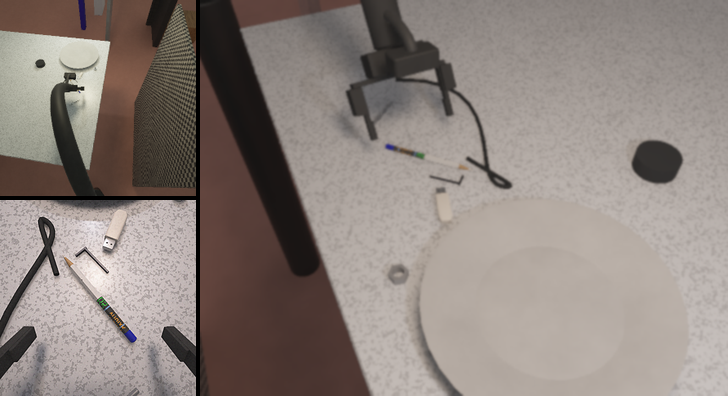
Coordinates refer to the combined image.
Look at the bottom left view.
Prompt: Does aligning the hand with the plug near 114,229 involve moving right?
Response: yes

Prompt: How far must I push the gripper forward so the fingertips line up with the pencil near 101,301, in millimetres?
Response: around 34 mm

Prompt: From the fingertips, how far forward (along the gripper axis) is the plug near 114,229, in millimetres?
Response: around 80 mm

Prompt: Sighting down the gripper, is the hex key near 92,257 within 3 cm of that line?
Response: no

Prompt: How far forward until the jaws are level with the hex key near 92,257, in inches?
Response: around 2.7 in

